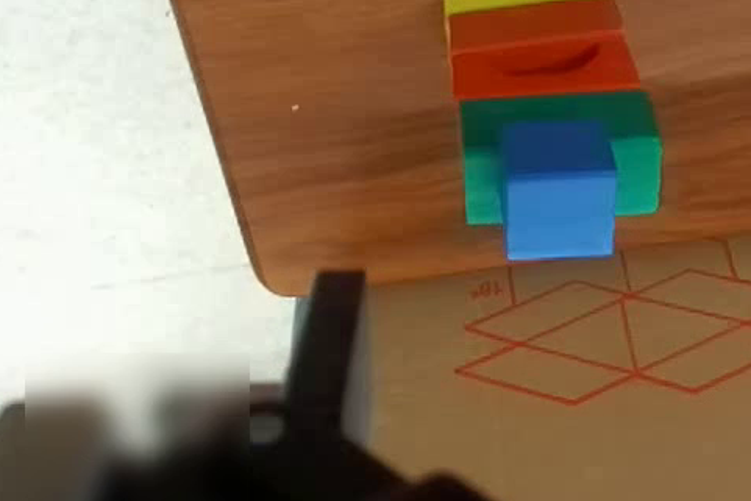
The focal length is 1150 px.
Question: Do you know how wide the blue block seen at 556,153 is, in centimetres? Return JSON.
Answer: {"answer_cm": 3.2}

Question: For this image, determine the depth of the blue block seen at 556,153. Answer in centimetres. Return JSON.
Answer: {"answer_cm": 32.4}

